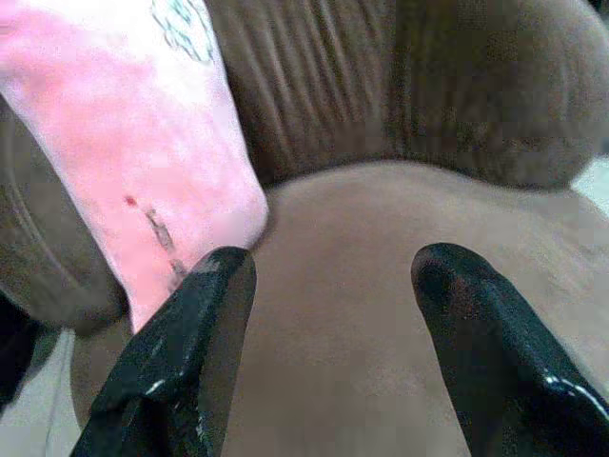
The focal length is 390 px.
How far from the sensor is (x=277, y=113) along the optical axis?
660mm

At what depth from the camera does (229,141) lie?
0.50m

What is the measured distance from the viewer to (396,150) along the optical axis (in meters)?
0.72

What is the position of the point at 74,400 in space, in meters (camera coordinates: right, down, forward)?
(-0.278, 0.207, 0.466)

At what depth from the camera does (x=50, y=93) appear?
1.157 ft

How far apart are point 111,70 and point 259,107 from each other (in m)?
0.30

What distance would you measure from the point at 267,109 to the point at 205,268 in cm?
60.8

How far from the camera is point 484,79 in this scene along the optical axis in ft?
1.92

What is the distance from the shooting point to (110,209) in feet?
1.33

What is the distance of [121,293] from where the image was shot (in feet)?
1.57

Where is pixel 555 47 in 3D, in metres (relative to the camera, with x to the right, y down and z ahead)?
(0.339, -0.247, 0.524)

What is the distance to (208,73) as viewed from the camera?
1.499 feet

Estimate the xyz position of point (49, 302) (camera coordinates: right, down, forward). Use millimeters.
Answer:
(-291, 84, 439)

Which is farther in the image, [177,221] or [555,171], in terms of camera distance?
[555,171]

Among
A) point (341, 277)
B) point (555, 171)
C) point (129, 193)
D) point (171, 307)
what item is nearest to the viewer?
point (171, 307)

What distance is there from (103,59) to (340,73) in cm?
39.8

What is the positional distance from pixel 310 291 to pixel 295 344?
7.2 cm

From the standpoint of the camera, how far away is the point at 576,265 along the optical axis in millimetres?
477

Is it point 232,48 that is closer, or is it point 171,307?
point 171,307

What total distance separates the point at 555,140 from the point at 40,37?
25.09 inches

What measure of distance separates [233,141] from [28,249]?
26.2 cm

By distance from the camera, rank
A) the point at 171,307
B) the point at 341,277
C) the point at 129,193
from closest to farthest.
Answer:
the point at 171,307 → the point at 129,193 → the point at 341,277
